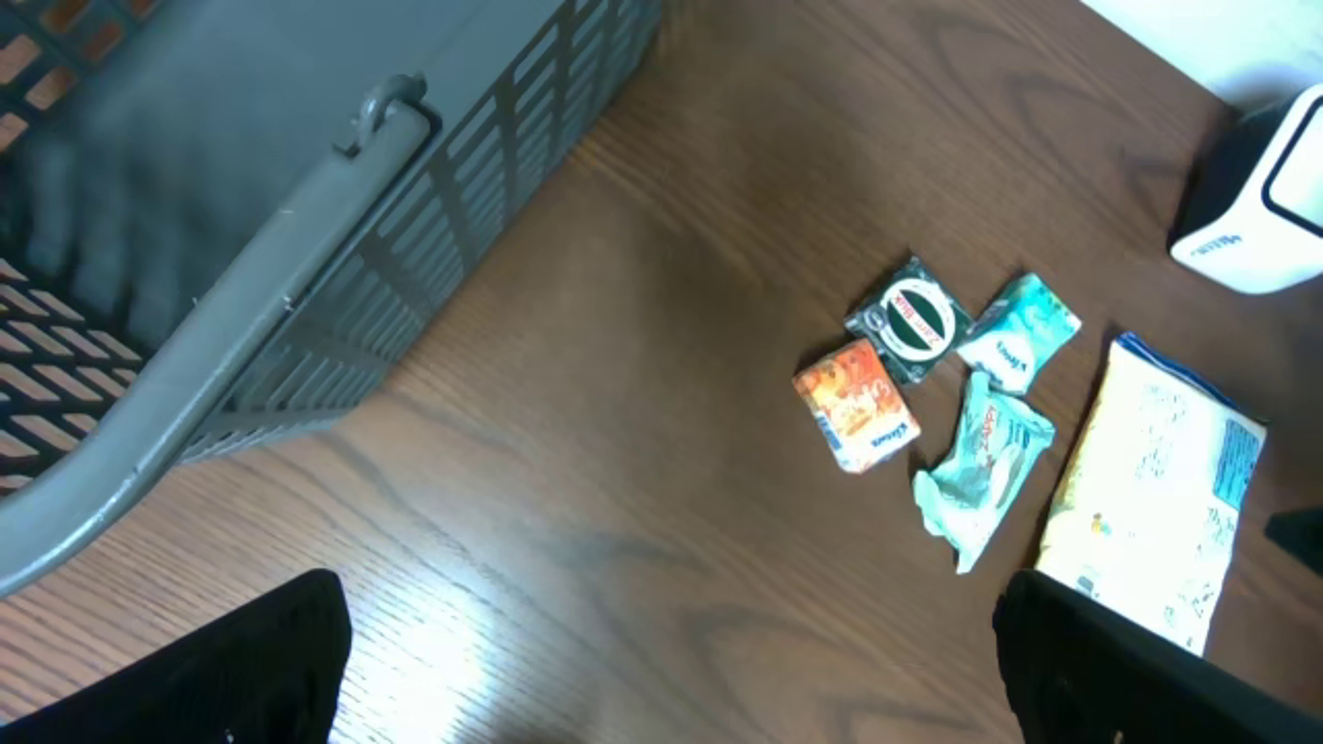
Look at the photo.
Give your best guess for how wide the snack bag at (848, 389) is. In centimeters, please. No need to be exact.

5cm

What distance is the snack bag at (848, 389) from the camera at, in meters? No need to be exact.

0.43m

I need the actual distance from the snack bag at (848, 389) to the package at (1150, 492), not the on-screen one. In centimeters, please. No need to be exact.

22cm

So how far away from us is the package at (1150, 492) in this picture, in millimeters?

451mm

